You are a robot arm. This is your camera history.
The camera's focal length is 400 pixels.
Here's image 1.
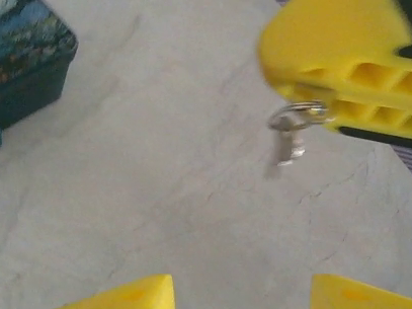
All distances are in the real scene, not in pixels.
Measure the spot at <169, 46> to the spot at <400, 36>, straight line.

39.1 cm

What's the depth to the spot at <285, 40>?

10.6 cm

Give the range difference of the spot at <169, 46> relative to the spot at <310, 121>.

34.0 cm

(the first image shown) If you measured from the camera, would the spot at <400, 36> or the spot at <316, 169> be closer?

The spot at <400, 36>

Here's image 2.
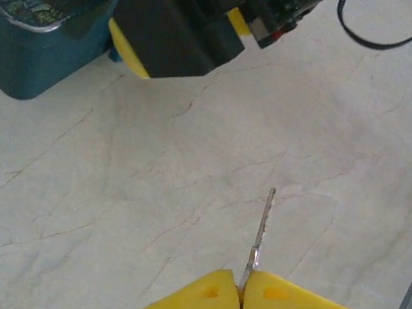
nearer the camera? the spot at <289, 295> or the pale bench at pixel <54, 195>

The spot at <289, 295>

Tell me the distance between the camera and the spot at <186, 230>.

26.5 cm

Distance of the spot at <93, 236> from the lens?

23.8 cm

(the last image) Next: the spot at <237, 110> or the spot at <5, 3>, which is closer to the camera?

The spot at <5, 3>

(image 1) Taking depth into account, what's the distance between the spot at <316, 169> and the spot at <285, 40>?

38.8 cm

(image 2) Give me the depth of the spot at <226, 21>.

18.7 cm

